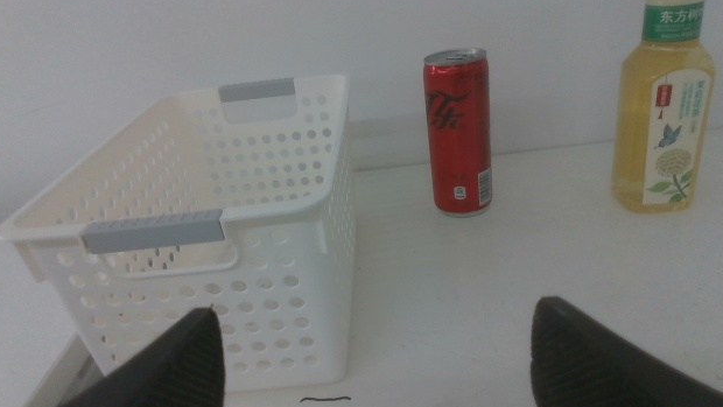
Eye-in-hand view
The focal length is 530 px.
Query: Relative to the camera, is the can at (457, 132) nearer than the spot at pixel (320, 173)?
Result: yes
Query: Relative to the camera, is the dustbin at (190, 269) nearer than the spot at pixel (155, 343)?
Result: no
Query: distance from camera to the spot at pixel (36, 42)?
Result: 56.3 cm
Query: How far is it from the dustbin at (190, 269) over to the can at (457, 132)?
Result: 26.8 cm
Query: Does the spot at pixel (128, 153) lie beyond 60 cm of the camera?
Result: no
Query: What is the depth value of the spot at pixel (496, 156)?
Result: 63.1 cm
